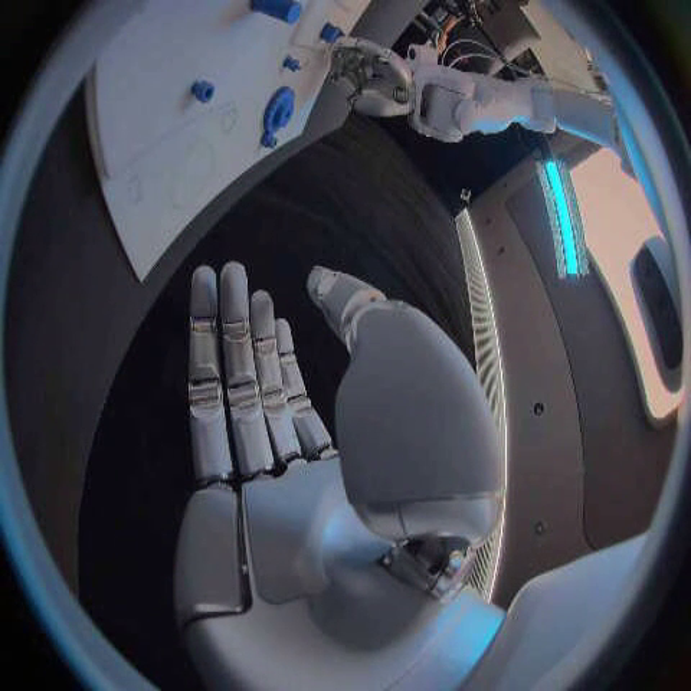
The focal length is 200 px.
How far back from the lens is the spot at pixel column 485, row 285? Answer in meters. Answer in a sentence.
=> That's 1.88 metres.
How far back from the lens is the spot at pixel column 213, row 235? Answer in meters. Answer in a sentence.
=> That's 0.25 metres.
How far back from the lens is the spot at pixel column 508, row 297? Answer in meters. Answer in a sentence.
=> That's 1.57 metres.
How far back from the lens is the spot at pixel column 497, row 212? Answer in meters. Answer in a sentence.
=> That's 2.00 metres.
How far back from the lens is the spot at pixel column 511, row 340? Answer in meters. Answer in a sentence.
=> That's 1.42 metres.
